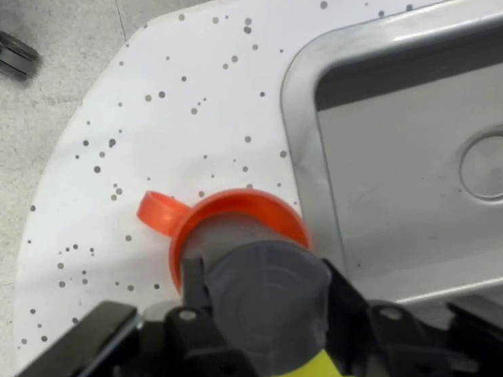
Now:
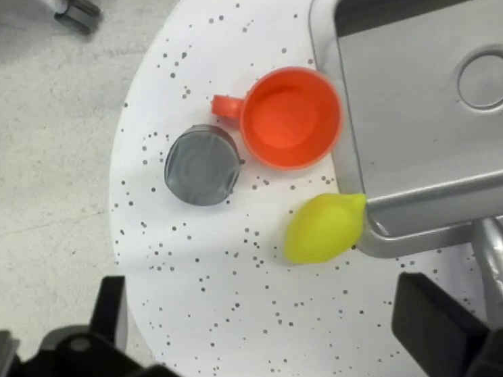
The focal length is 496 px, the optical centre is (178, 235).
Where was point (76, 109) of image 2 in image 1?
[11, 161]
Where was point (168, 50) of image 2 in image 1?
[89, 136]
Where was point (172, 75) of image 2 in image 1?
[97, 169]
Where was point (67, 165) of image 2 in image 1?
[3, 224]
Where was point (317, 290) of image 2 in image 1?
out of view
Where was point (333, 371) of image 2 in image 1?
out of view
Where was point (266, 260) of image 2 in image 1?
out of view
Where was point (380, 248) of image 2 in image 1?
out of view
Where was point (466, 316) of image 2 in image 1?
on the gripper
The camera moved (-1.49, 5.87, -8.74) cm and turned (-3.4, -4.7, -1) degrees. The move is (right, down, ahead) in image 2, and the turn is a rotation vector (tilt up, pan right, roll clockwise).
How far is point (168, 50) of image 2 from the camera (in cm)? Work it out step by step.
Match in image 1: (89, 136)
Lens distortion: small
Without the rotation = (89, 136) rotated by (3.4, 4.7, 1) degrees = (132, 105)
Disparity in y = 105 - 50 = 55 px
Pixels from centre = 105 - 235 = -130 px
Depth = (focal length * move down - pixels from centre * move ahead) / disparity = (496 * 5.87 - (-130) * (-8.74)) / 55 = (2911.52 - 1136.2) / 55 = 1775.32 / 55 = 32.3 cm
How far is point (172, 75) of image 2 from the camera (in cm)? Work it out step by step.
Match in image 1: (97, 169)
Lens distortion: small
Without the rotation = (97, 169) rotated by (3.4, 4.7, 1) degrees = (139, 139)
Disparity in y = 139 - 75 = 64 px
Pixels from centre = 139 - 235 = -96 px
Depth = (focal length * move down - pixels from centre * move ahead) / disparity = (496 * 5.87 - (-96) * (-8.74)) / 64 = (2911.52 - 839.04) / 64 = 2072.48 / 64 = 32.4 cm
